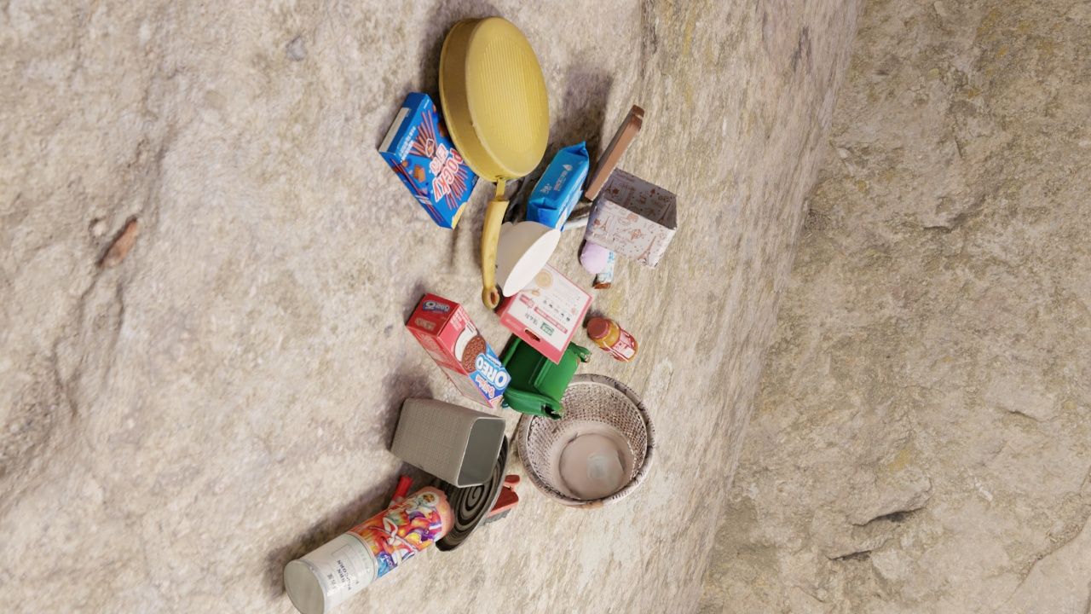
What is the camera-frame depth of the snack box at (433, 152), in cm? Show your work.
Edges: (410, 93), (453, 228)
Physical span across the view ≈ 16.8 cm
Span in pixels = √((453 - 410)² + (228 - 93)²) = 142 px
Focal length ≈ 780 px
Distance from the camera = focal length · physical span / span in pixels = 780 · 16.8 / 142 = 92.3 cm
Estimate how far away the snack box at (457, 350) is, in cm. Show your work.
Edges: (420, 299), (501, 399)
Physical span across the view ≈ 17.3 cm
Span in pixels = √((501 - 420)² + (399 - 299)²) = 129 px
Distance from the camera = focal length · physical span / span in pixels = 780 · 17.3 / 129 = 104.6 cm
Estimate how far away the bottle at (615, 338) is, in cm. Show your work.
Edges: (588, 320), (634, 356)
Physical span across the view ≈ 11.2 cm
Span in pixels = √((634 - 588)² + (356 - 320)²) = 58 px
Distance from the camera = focal length · physical span / span in pixels = 780 · 11.2 / 58 = 150.6 cm
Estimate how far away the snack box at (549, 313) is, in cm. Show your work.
Edges: (505, 298), (568, 345)
Physical span across the view ≈ 11.7 cm
Span in pixels = √((568 - 505)² + (345 - 298)²) = 79 px
Distance from the camera = focal length · physical span / span in pixels = 780 · 11.7 / 79 = 115.5 cm
